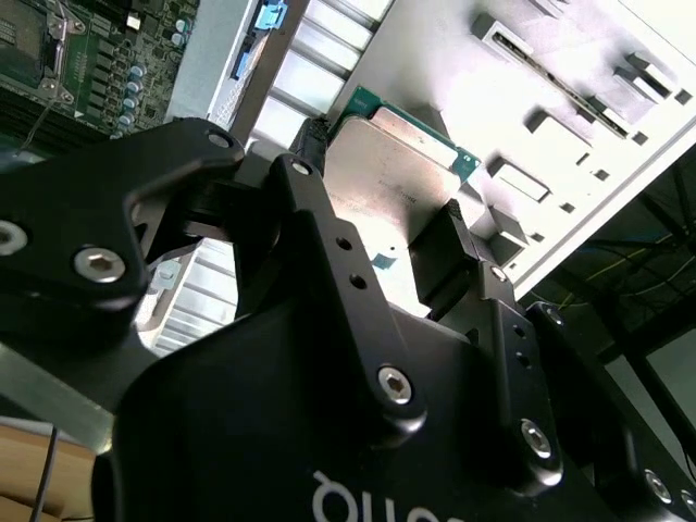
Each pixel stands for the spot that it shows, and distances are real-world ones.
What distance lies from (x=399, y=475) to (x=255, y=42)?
0.607ft

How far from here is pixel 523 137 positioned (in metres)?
0.356

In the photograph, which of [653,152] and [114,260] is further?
[653,152]

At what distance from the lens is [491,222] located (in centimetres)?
40.8

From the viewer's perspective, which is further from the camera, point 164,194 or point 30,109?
point 30,109

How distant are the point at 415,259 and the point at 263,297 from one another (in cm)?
6.9

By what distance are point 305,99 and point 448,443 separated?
0.317 m

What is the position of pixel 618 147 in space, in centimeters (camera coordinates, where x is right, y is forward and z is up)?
(23.4, 36.7, 9.6)

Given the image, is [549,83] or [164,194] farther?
[549,83]

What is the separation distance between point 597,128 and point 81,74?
404 millimetres

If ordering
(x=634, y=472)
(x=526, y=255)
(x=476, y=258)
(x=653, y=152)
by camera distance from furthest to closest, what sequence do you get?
(x=526, y=255)
(x=653, y=152)
(x=476, y=258)
(x=634, y=472)

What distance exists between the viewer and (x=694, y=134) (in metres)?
0.357

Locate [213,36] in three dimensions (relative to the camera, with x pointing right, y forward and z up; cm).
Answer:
(-5.0, 16.2, 8.5)

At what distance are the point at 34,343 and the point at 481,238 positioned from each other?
0.400m

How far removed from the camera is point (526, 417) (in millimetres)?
78

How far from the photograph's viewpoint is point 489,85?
33.0 cm

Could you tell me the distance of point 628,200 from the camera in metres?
0.399

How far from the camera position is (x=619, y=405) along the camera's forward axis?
100mm

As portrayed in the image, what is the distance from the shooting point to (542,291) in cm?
155.2

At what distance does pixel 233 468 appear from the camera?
0.178 ft

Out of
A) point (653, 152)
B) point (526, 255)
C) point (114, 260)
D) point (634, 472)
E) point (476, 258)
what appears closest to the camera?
point (114, 260)

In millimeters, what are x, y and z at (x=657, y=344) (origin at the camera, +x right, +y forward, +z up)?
(917, 1253, -249)

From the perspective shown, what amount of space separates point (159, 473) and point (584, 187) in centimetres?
42.7
